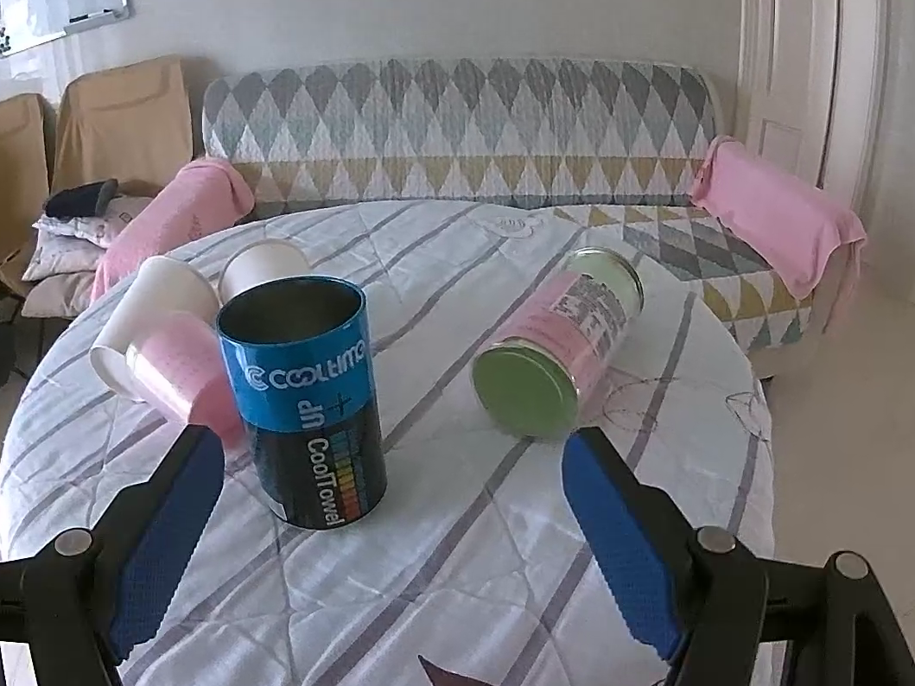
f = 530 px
Would it be a mistake to describe the green lid as being to the left of the pink cup at (176, 365) in this photo?
yes
Suppose I flip the picture like a mirror. Where does the blue-and-black can-shaped cup at (330, 439) land relative to the pink cup at (176, 365): right or left?
left
Approaching the blue-and-black can-shaped cup at (330, 439) to sweep it apart from the green lid: come at it from the right or left, in camera terms?
right
